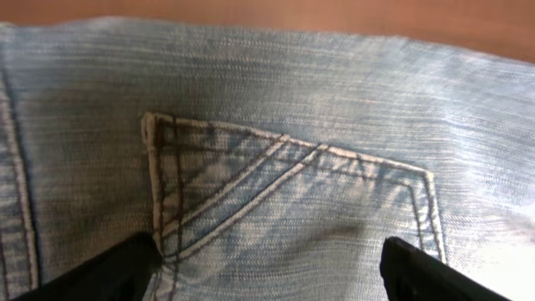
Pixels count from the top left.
Someone sees this photo reflected in a mirror. Which half, right or left, should they look at to find the denim at (349,139)?
left
Plotting raw top-origin pixel (x, y) centers on a standard y-up chart, which point sits nearer the chart's bottom, the denim at (349,139) or the stitched back pocket at (281,207)?
the denim
